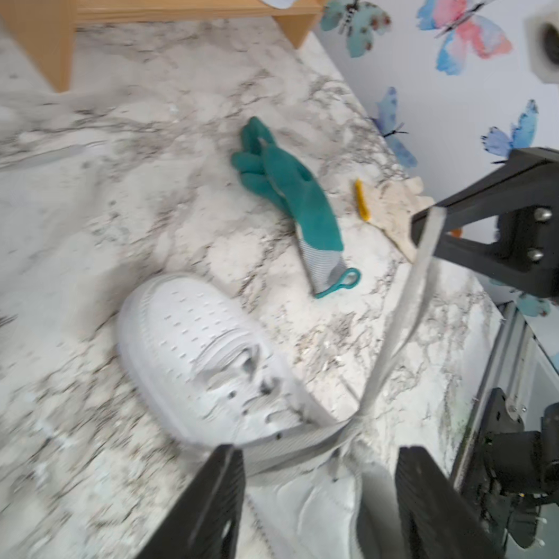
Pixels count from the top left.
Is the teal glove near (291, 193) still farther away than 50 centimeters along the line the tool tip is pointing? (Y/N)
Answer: N
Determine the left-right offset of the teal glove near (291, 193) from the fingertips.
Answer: left by 1.2 inches
